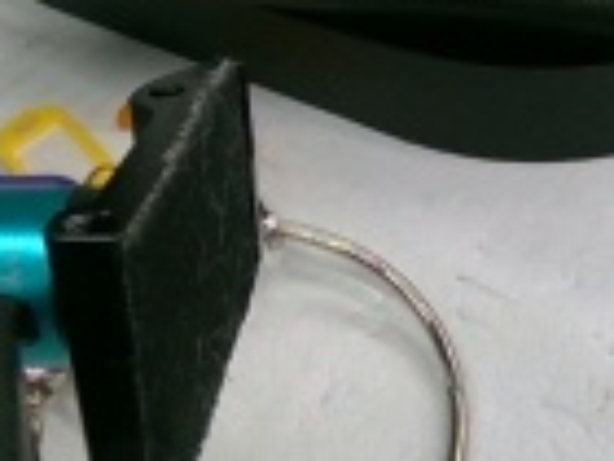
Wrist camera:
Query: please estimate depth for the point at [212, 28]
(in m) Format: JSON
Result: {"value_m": 0.275}
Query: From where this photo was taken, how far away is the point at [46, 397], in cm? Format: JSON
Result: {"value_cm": 19.3}
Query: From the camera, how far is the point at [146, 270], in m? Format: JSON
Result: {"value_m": 0.083}
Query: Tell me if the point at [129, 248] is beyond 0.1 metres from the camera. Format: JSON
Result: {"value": false}
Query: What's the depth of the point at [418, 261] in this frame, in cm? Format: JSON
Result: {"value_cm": 22.3}
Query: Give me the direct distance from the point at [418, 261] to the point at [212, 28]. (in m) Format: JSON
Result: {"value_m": 0.099}
